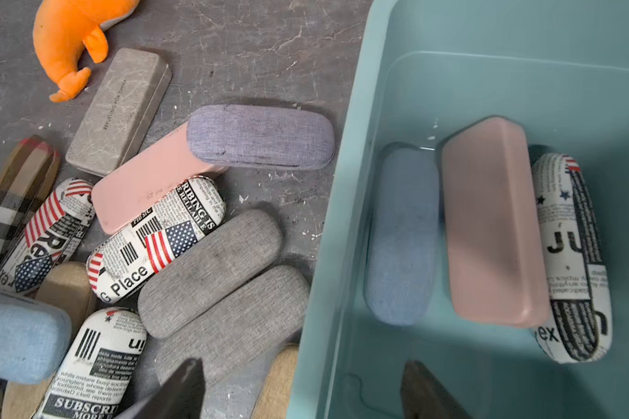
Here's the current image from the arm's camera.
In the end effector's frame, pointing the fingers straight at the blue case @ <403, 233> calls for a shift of 0.087m right and 0.062m down.
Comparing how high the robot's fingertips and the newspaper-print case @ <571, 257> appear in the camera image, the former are lower.
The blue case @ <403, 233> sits 0.204m from the gripper's fingertips.
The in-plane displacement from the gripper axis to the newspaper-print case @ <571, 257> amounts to 0.199m right and 0.051m down.
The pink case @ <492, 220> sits 0.212m from the gripper's fingertips.
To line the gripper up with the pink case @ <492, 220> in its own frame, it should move 0.147m right and 0.034m down.
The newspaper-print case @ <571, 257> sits 0.240m from the gripper's fingertips.
